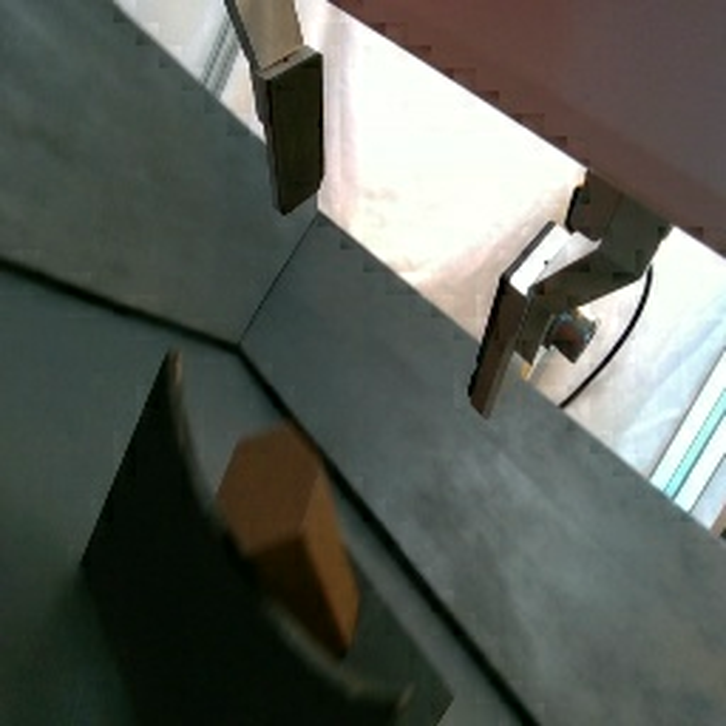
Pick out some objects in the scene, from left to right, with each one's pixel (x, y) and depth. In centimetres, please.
- black curved holder: [194, 636]; 13.7 cm
- orange wooden block: [276, 500]; 13.0 cm

